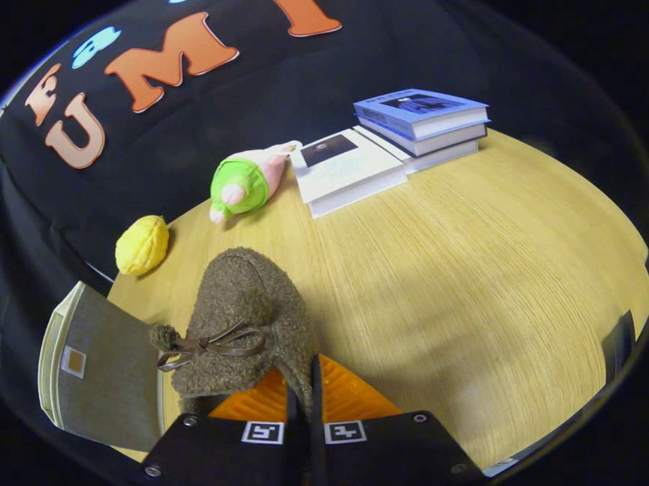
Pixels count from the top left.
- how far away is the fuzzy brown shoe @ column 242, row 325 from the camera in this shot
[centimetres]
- 12.0 cm
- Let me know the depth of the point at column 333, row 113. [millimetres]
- 627 mm
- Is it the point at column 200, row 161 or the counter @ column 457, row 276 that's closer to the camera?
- the counter @ column 457, row 276
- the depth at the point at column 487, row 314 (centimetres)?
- 17.8 cm
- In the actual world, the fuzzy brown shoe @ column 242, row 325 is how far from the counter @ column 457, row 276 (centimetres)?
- 20.4 cm
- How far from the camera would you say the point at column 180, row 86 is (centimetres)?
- 47.1 cm
